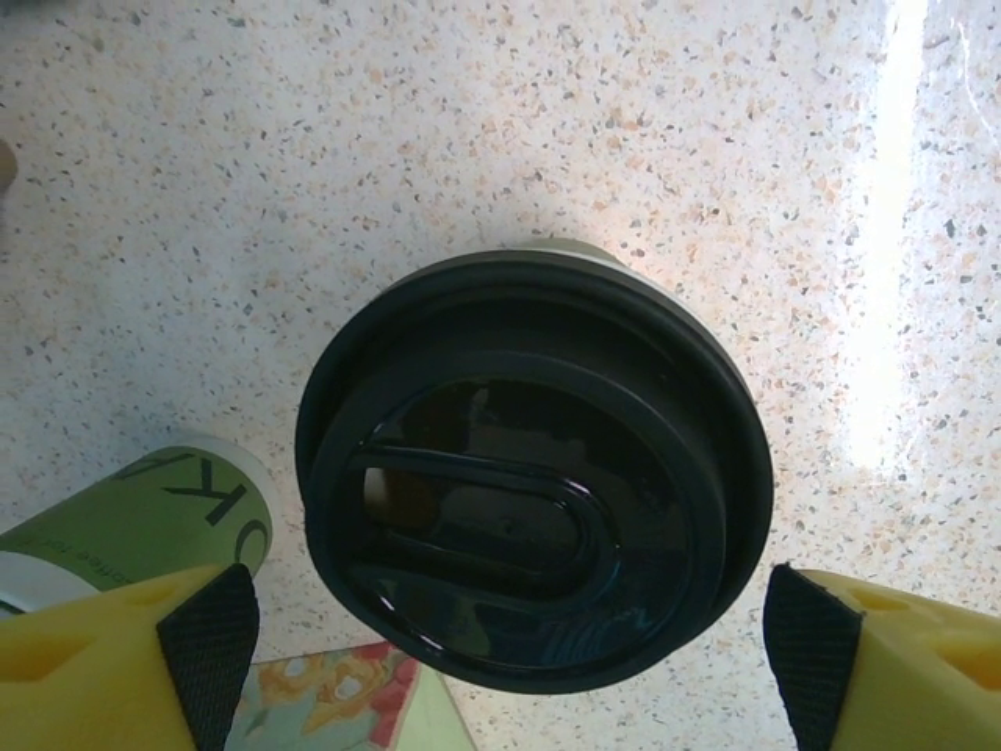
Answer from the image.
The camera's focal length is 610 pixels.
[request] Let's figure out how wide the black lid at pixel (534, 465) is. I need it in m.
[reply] Roughly 0.080 meters.
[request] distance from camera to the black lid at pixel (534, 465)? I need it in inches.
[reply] Roughly 4.0 inches.
